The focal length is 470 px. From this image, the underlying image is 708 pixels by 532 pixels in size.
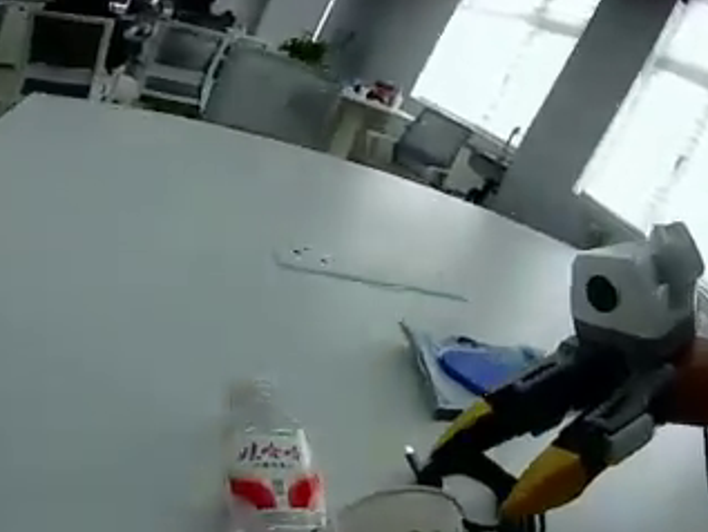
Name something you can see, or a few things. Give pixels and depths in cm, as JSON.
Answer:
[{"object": "white table", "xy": [12, 314], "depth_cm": 29.4}]

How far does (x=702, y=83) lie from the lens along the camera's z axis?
2.132m

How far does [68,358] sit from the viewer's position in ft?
0.935

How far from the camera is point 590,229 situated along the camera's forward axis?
2690mm

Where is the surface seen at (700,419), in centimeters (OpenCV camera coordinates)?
(23.2, 9.2, 24.0)

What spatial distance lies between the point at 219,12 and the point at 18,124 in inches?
227.53

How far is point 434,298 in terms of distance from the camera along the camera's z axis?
0.624m

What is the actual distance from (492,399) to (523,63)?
12.712 ft

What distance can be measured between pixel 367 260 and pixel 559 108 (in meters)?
3.005

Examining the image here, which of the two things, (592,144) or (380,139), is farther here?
(380,139)

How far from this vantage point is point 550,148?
3049 mm

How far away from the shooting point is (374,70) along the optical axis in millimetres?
5345

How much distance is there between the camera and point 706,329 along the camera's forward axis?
6.352 ft

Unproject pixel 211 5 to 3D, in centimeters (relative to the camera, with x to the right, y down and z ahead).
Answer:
(-184.0, -342.1, 522.3)

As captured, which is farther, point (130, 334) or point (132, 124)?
point (132, 124)

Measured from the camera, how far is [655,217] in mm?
2353

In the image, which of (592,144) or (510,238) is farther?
(592,144)

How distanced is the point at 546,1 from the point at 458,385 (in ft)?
13.293
